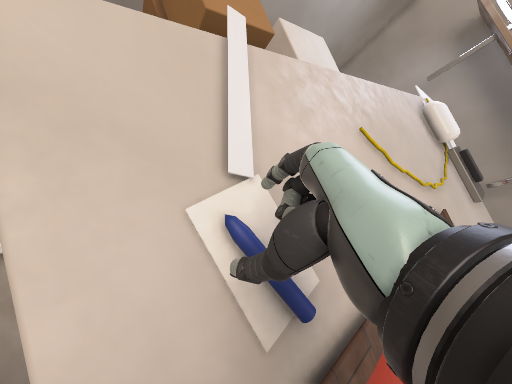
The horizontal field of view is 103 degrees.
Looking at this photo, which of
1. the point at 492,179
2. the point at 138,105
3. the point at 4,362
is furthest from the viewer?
the point at 492,179

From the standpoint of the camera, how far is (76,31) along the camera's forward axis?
221 millimetres

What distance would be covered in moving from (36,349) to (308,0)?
1.906m

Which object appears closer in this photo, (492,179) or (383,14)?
(492,179)

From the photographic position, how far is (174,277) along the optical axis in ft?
0.645

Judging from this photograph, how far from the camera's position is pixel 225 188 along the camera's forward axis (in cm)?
26.0

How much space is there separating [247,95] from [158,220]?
237 mm

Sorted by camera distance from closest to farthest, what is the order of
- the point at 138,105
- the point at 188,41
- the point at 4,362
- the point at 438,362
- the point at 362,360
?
the point at 438,362 → the point at 138,105 → the point at 362,360 → the point at 188,41 → the point at 4,362

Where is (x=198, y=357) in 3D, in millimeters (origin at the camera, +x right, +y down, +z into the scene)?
(-53, 152, 186)

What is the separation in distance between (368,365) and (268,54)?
1.814ft

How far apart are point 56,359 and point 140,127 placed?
207 millimetres

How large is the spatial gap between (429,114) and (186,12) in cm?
114.9

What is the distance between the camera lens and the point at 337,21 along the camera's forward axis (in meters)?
1.612

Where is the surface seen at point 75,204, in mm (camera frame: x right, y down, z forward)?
(-155, 11, 173)

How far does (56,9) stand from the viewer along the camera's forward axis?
21.7 centimetres

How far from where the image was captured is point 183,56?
0.293 m

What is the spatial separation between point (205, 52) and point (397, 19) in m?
2.391

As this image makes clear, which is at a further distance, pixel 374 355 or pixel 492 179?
pixel 492 179

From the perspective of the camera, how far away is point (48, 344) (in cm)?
14.1

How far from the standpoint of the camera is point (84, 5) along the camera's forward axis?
9.28 inches

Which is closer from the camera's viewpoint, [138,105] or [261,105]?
[138,105]

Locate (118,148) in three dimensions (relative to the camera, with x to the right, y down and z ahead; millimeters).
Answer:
(-140, -44, 206)

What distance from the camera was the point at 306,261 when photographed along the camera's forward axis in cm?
10.3
